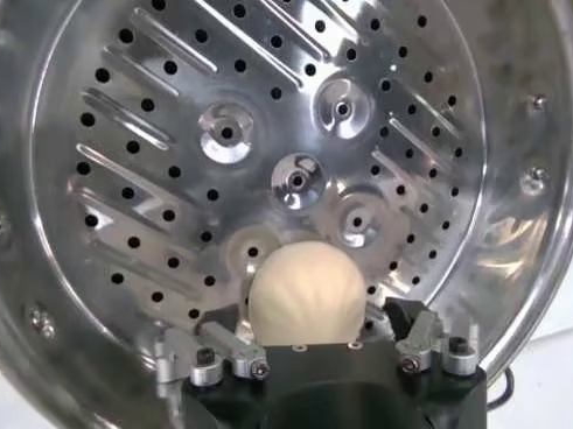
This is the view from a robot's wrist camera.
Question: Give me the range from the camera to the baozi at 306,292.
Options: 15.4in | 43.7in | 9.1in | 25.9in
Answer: 9.1in

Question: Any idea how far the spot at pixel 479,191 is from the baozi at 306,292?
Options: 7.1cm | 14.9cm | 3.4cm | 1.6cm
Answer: 14.9cm

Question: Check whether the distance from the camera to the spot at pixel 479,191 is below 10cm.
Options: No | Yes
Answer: No

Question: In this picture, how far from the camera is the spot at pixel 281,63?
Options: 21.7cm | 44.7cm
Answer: 21.7cm

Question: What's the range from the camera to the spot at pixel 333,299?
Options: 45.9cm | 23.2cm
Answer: 23.2cm

